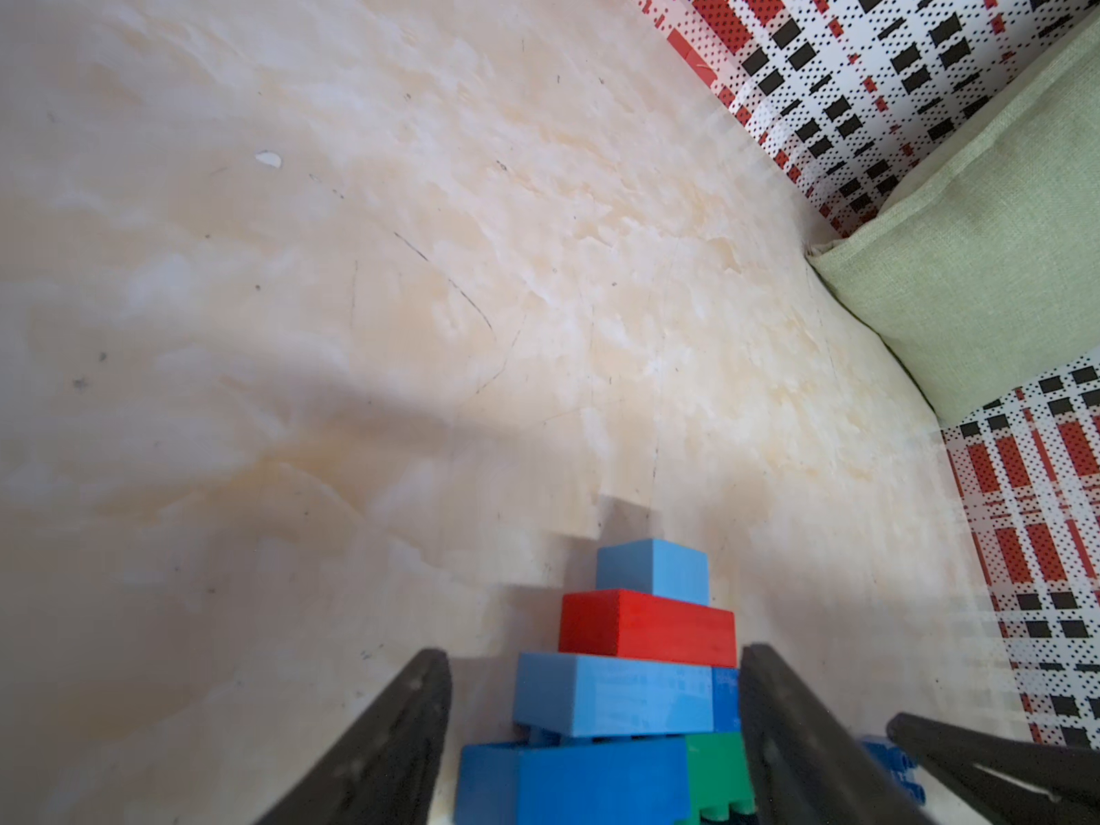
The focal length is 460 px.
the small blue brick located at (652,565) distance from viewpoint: 0.170 m
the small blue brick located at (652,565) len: 0.045 m
